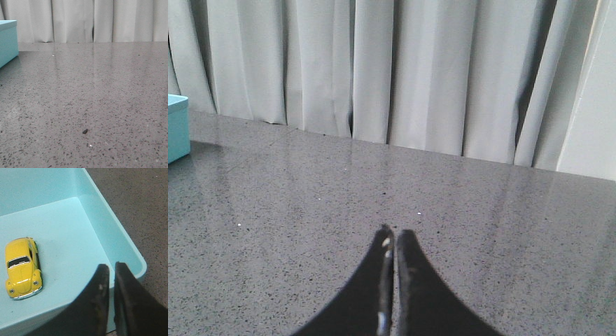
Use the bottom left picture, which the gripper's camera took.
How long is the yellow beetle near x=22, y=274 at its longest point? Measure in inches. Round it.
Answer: 3
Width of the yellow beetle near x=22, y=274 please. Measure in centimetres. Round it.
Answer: 5
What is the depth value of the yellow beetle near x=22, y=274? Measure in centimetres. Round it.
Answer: 31
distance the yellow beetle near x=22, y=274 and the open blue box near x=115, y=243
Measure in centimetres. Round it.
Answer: 13
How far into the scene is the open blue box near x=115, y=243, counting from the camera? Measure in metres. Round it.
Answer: 0.29
